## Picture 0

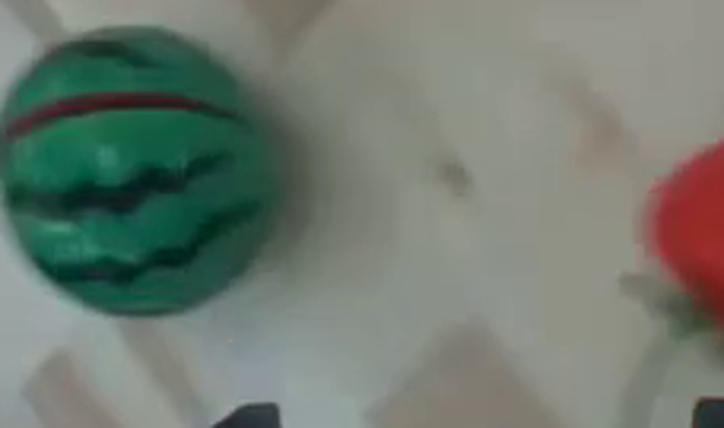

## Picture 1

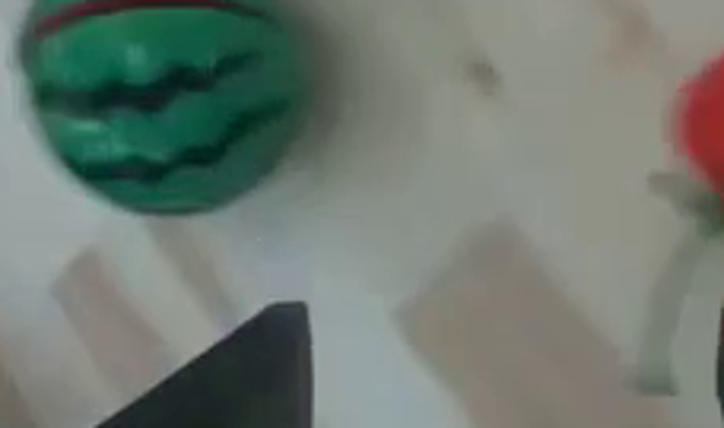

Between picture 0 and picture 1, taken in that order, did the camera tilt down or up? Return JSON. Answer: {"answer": "down"}
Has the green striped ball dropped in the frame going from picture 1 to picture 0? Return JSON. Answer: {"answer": "yes"}
